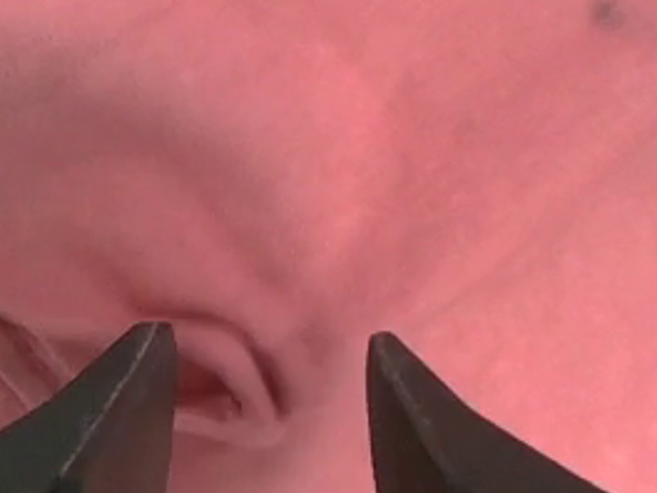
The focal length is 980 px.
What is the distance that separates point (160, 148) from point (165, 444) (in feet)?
0.157

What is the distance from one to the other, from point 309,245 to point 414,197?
0.023 meters

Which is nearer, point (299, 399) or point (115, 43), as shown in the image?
point (115, 43)

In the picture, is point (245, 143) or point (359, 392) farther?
point (359, 392)

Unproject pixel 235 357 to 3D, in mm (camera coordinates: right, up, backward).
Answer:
(-16, -19, -164)

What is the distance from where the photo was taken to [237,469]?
7.32 inches

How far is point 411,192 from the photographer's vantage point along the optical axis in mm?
179

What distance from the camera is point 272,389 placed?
0.173m

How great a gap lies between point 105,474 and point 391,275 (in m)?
0.094

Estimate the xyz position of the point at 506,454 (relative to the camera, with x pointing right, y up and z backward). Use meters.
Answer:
(0.017, -0.020, -0.097)

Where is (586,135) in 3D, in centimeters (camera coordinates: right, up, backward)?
(4.7, 2.0, -18.3)

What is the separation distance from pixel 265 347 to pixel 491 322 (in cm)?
4.7

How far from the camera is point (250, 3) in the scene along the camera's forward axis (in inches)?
6.52

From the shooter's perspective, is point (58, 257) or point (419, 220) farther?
point (419, 220)

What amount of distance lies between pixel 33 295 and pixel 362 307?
5.9 centimetres

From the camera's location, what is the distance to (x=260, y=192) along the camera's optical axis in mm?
165

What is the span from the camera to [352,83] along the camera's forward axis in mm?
173

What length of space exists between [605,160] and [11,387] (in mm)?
118

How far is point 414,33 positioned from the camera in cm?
17.3

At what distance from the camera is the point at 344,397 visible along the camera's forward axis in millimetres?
185

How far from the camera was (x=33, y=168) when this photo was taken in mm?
155
